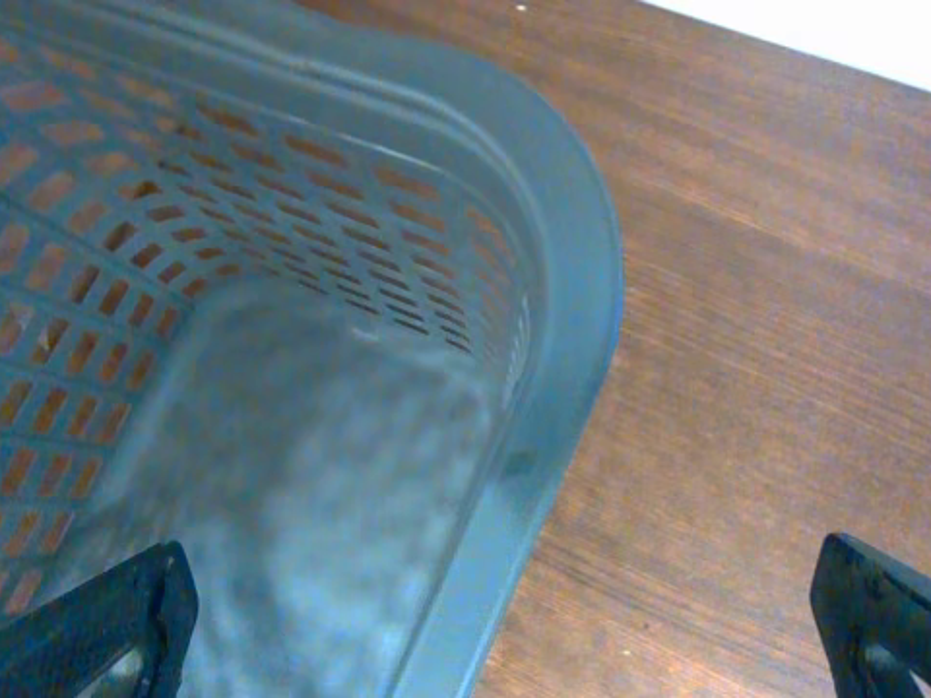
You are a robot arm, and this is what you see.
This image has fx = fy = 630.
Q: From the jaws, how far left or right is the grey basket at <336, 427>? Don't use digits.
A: Left by eleven centimetres.
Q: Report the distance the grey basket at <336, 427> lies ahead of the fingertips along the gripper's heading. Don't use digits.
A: Twenty-seven centimetres.
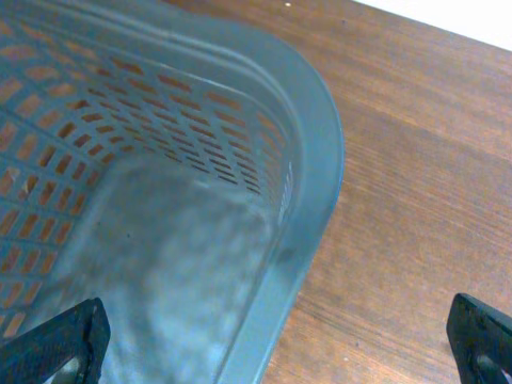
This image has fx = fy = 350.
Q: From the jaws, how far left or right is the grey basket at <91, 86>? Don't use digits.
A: Left by sixteen centimetres.
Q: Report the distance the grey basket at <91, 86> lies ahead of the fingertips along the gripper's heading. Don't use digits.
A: Twenty-three centimetres.
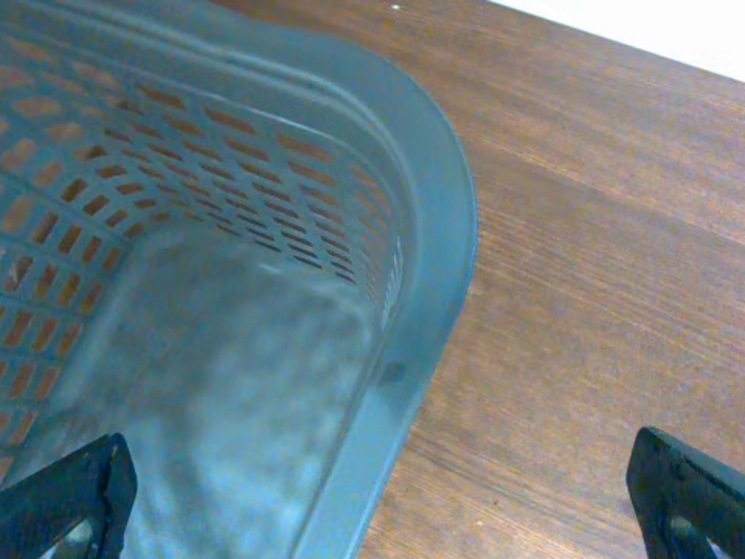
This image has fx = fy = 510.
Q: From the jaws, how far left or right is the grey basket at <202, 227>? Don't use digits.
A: Left by fifteen centimetres.
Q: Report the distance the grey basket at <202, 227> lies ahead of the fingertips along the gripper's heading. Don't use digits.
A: Thirty-three centimetres.
